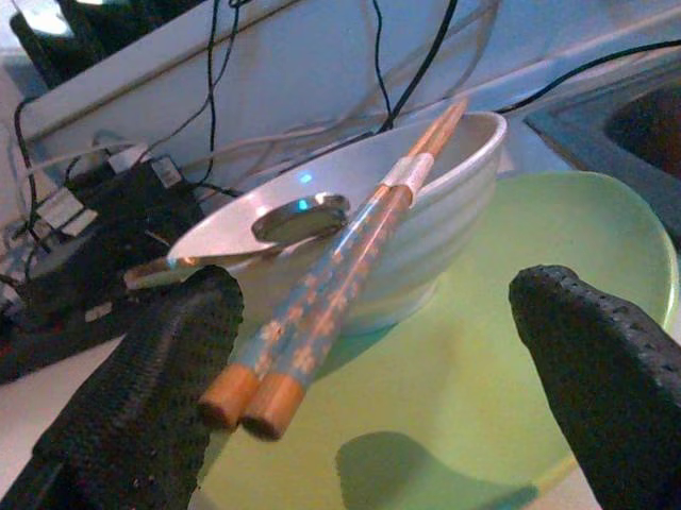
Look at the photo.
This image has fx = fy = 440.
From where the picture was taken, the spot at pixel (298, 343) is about 3 inches away.
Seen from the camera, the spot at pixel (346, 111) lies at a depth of 20 inches.
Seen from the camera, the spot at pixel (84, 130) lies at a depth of 24 inches.
